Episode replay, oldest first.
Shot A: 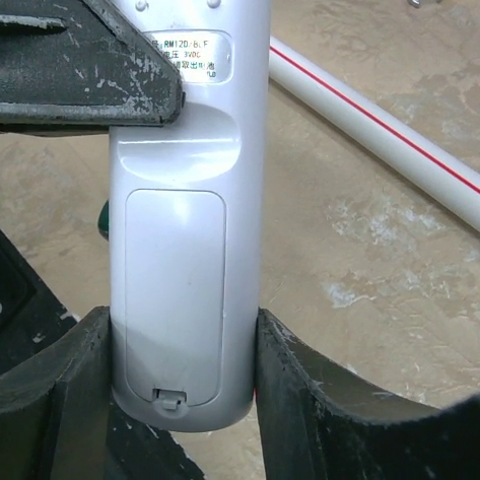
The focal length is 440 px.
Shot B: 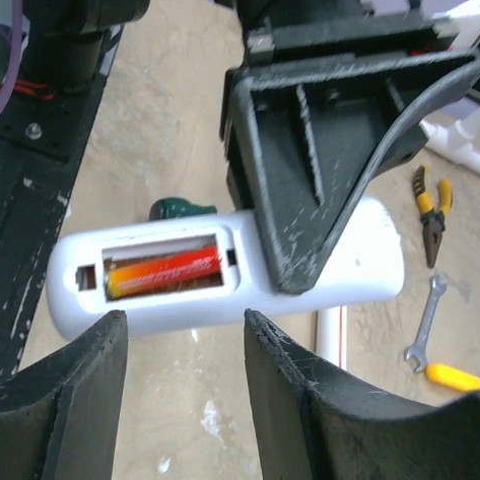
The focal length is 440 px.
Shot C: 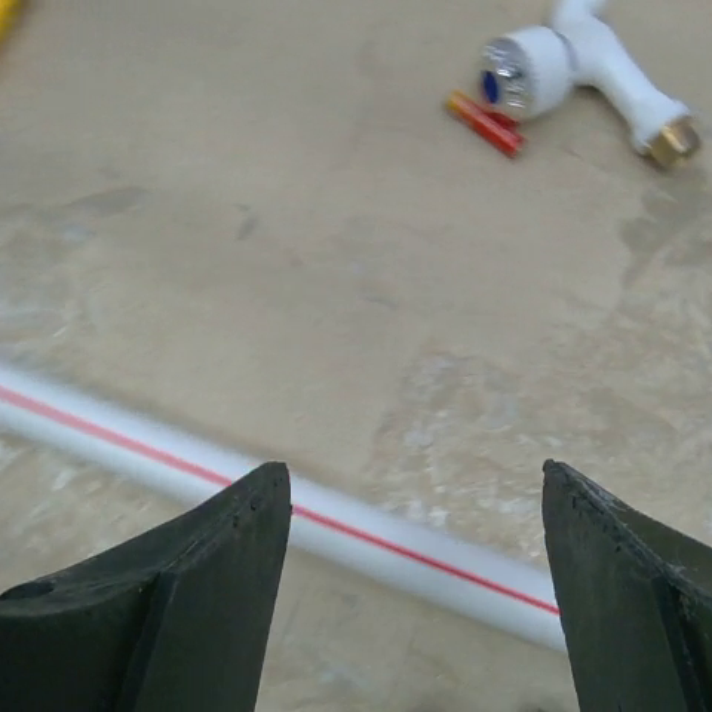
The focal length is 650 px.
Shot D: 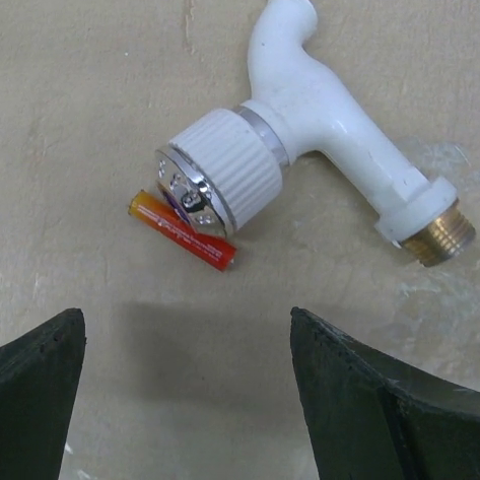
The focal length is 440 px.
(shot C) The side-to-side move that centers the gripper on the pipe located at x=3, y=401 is fifteen centimetres left.
